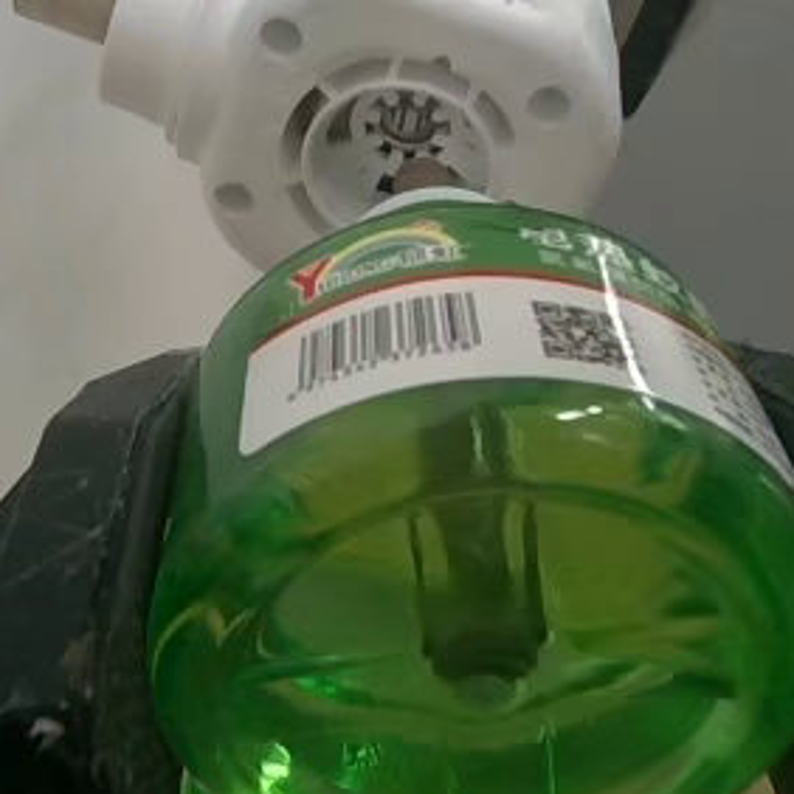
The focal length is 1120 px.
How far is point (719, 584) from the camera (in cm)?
6.6
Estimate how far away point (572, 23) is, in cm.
13.6
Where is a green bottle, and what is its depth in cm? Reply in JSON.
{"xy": [418, 708], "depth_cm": 7.2}
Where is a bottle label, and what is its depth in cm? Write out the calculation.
Position in the image: (474, 294)
Edge pixels: (274, 322), (731, 361)
Span in the image = √((731 − 274)² + (361 − 322)²) = 459 px
Physical span ≈ 3.0 cm
Depth = focal length × physical span / span in the image = 1120 × 3.0 / 459 = 7.3 cm
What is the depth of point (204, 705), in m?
0.070
